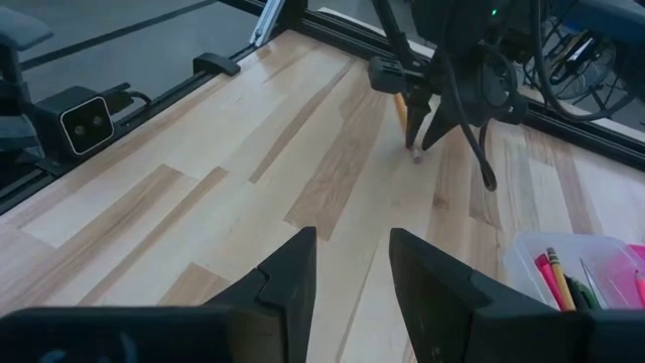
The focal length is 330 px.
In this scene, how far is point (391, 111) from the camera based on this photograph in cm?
49.1

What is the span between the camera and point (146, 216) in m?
0.276

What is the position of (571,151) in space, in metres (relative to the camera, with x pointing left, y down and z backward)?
(-0.411, -0.052, -0.535)

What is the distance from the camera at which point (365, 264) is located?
0.293m

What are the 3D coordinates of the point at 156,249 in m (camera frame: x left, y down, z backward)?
(0.131, 0.052, -0.257)

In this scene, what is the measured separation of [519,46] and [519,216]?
26.4 centimetres

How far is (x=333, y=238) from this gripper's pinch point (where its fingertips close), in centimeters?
19.8

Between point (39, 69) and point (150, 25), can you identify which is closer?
point (39, 69)

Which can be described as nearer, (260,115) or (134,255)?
(134,255)

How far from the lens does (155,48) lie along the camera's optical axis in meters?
2.088

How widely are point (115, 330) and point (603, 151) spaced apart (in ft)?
2.368

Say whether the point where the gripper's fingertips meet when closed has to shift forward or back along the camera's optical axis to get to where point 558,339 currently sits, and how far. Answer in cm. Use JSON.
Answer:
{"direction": "back", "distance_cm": 6.9}

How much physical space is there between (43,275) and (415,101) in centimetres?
36.7

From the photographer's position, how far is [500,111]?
1.015 ft

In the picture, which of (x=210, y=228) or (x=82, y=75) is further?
(x=82, y=75)

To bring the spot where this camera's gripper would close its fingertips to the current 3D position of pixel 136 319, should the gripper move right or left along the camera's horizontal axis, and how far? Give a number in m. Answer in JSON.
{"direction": "left", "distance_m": 0.031}

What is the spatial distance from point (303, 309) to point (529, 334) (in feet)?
0.155

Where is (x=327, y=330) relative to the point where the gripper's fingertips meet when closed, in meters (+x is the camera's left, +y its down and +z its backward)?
(0.007, 0.091, -0.136)

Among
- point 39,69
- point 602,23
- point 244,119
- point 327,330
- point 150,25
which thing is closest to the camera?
point 327,330

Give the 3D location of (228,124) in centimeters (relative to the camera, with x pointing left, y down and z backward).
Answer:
(11.0, -6.9, -38.3)

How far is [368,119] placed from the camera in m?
0.460

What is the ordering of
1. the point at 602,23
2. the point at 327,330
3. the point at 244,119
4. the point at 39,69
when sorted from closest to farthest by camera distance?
the point at 327,330, the point at 244,119, the point at 602,23, the point at 39,69

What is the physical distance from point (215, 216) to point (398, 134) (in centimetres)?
27.4

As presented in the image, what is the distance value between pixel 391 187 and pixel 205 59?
0.310 metres

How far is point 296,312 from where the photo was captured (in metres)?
0.069

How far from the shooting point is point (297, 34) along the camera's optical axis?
0.605m

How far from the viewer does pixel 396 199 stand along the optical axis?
1.187 ft
